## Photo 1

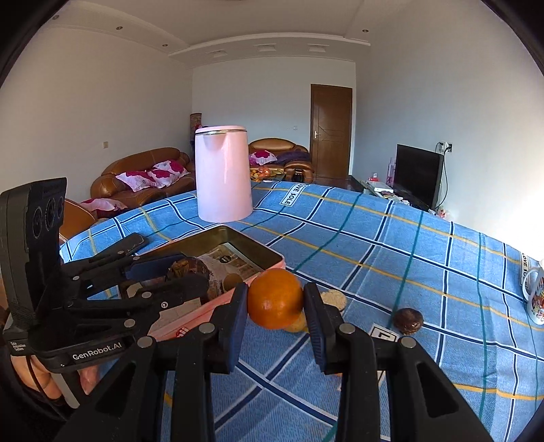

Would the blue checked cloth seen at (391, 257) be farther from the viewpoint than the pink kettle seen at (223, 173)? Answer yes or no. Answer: No
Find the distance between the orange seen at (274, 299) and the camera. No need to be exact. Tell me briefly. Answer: I'd say 11 centimeters.
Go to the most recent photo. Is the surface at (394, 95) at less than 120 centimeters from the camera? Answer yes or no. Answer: No
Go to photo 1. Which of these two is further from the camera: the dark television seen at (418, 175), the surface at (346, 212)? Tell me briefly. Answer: The dark television seen at (418, 175).
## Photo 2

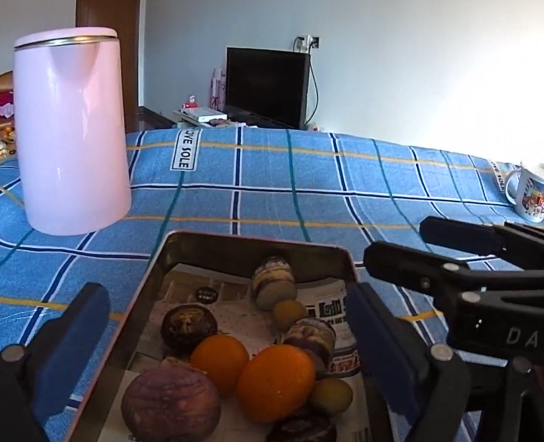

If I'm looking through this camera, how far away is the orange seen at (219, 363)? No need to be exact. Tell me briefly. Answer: Depth: 17 centimeters.
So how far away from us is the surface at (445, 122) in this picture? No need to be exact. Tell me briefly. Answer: Around 125 centimeters.
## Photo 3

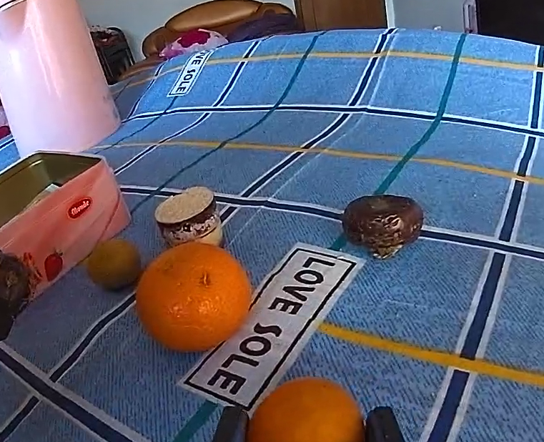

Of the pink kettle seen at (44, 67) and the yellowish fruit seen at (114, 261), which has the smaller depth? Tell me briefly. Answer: The yellowish fruit is the nearer one.
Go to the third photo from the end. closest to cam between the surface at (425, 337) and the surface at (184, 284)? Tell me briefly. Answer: The surface at (184, 284), it seems.
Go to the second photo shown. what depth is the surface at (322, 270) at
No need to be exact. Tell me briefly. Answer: Close to 27 centimeters.
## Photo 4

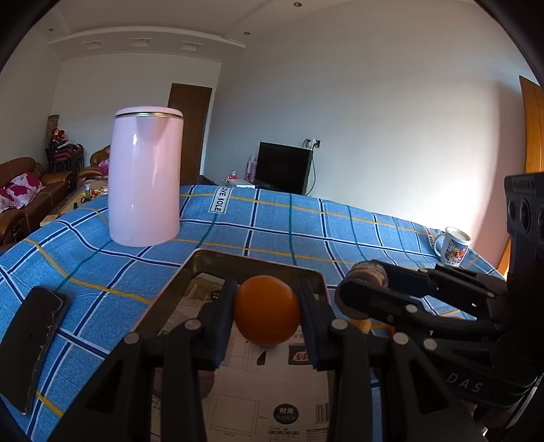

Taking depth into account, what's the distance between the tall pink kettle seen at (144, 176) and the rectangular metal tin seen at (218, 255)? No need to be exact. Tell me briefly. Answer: It comes to 16 centimeters.
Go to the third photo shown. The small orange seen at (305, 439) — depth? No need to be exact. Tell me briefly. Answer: Maybe 10 centimeters.
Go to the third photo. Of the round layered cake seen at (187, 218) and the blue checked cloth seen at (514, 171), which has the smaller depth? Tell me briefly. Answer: The round layered cake, by the look of it.
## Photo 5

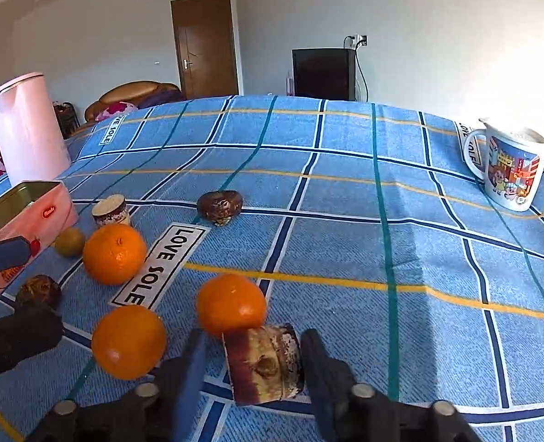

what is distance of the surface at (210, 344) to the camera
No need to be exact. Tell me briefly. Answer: I'd say 14 centimeters.
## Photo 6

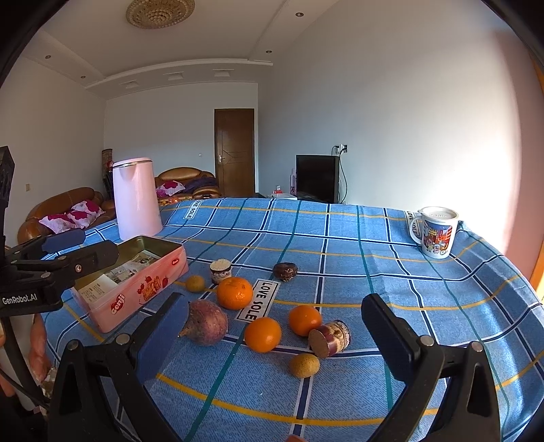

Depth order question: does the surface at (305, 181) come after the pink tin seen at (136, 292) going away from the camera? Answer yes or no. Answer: Yes
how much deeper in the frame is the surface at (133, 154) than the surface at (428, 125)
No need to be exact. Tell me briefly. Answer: Estimated 257 centimeters.
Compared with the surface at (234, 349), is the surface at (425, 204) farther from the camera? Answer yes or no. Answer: Yes
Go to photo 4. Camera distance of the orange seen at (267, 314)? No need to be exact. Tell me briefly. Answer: The camera is 9 centimeters from the orange seen at (267, 314).
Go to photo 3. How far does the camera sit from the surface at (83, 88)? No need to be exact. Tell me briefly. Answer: I'd say 47 centimeters.
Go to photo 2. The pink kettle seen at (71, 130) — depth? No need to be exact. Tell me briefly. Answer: It's roughly 26 centimeters from the lens.
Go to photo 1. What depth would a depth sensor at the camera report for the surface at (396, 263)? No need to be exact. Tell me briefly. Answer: I'd say 32 centimeters.
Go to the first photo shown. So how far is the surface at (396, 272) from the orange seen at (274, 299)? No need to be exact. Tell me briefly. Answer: Approximately 28 centimeters.
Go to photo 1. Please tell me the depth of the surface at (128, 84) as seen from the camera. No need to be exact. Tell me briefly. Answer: 197 centimeters from the camera.
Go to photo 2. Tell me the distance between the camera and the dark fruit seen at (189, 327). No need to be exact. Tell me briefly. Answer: About 19 centimeters.
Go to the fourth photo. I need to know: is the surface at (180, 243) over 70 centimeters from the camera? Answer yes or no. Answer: No
